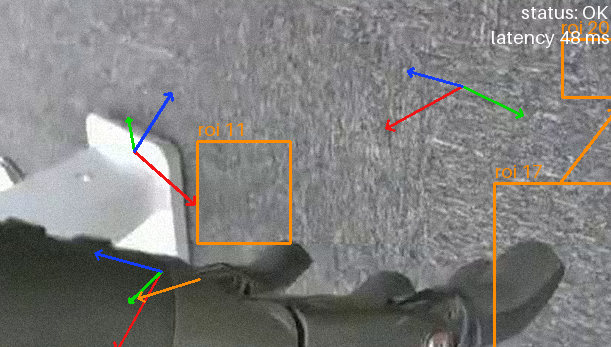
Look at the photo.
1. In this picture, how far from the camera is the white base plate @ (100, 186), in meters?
1.176 m
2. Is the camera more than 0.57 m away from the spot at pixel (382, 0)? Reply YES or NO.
YES
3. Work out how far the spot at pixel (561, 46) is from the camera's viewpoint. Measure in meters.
0.614 m
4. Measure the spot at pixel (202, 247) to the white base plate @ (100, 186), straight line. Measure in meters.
0.197 m
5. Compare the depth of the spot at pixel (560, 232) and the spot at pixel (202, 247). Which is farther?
the spot at pixel (202, 247)
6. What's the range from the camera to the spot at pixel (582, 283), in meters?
0.674 m
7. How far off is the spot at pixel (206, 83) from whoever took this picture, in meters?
1.037 m
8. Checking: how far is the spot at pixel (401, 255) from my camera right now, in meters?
0.851 m
